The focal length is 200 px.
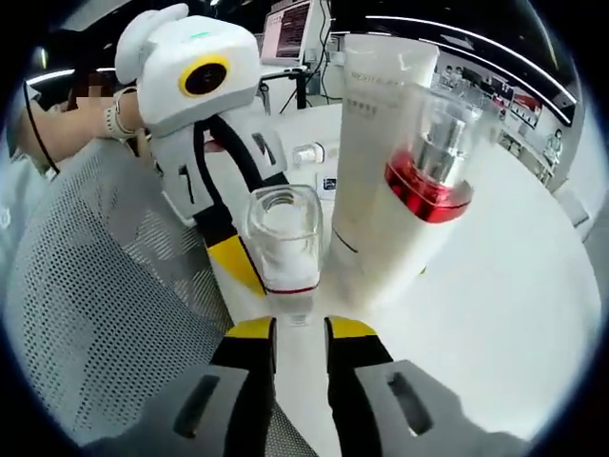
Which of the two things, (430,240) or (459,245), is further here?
(459,245)

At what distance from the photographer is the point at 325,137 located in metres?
0.375

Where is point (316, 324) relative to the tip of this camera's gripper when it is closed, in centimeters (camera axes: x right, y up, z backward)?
(0.0, -2.5, -2.8)

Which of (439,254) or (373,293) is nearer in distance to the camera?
(373,293)

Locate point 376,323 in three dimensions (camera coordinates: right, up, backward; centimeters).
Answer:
(6.4, -8.2, -15.2)

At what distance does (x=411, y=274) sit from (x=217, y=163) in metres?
0.344

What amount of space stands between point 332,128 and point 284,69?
9.06 inches

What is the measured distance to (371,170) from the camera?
109 mm

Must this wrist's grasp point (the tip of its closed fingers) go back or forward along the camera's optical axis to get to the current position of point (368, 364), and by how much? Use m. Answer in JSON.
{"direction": "back", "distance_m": 0.064}

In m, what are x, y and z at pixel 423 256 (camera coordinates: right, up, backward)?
(0.068, -0.016, -0.097)

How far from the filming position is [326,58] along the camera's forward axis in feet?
8.401

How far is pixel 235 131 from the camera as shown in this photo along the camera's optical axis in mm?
119

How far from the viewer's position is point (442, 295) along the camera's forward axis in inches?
6.32

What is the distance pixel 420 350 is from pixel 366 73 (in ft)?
0.681

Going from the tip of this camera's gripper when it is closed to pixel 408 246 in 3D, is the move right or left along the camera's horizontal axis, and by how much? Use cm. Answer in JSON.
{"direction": "right", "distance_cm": 4.2}

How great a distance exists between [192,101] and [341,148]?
3.80 inches

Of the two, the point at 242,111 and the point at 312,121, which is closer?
the point at 242,111

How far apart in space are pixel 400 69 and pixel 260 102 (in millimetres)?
98

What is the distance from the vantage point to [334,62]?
99.18 inches

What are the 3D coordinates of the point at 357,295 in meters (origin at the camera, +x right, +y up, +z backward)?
(0.046, -0.056, -0.158)

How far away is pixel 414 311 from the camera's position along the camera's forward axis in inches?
6.07

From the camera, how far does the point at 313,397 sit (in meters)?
0.114

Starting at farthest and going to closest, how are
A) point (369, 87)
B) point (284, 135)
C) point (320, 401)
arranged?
point (284, 135) > point (320, 401) > point (369, 87)

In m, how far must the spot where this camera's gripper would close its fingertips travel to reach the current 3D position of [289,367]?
0.058

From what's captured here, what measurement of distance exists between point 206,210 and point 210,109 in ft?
0.212

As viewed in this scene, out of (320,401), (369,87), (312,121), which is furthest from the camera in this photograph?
(312,121)

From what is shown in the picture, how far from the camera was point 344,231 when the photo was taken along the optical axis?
15.9 cm
